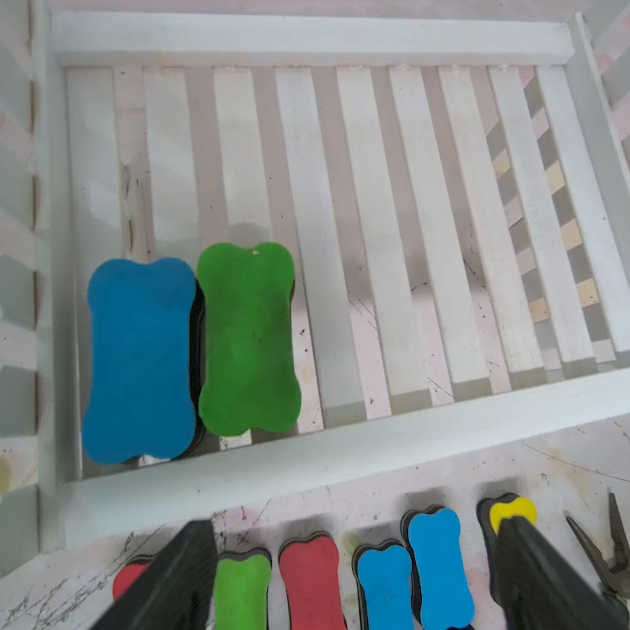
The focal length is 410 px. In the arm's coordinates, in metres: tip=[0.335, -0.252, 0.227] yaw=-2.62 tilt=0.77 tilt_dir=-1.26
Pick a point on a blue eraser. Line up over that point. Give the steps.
Blue eraser: pixel (138, 360)
Spot straight below the gripper: (299, 471)
Error right in the image ≈ -0.070 m
Error up in the image ≈ 0.047 m
Image right, in the arm's axes = (cos(yaw), sin(yaw)) = (cos(-2.62), sin(-2.62)) = (-0.867, -0.498)
Image up, in the arm's axes = (-sin(yaw), cos(yaw)) = (0.498, -0.867)
Move = error right × image right + error up × image up = -0.070 × (-0.867, -0.498) + 0.047 × (0.498, -0.867) = (0.084, -0.006) m
New position = tip + move = (0.335, -0.252) + (0.084, -0.006) = (0.419, -0.258) m
Distance to move = √(0.084² + (-0.006)²) = 0.084 m
Lined up before the move (within 0.02 m)? 0.084 ≥ 0.02, so no
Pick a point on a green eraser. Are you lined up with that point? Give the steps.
Green eraser: pixel (247, 337)
Spot straight below the gripper: (299, 471)
Error right in the image ≈ -0.032 m
Error up in the image ≈ 0.057 m
Image right, in the arm's axes = (cos(yaw), sin(yaw)) = (cos(-2.62), sin(-2.62)) = (-0.867, -0.498)
Image up, in the arm's axes = (-sin(yaw), cos(yaw)) = (0.498, -0.867)
Move = error right × image right + error up × image up = -0.032 × (-0.867, -0.498) + 0.057 × (0.498, -0.867) = (0.056, -0.033) m
New position = tip + move = (0.335, -0.252) + (0.056, -0.033) = (0.391, -0.285) m
Distance to move = √(0.056² + (-0.033)²) = 0.065 m
Lined up (within 0.02 m)? 0.065 ≥ 0.02, so no
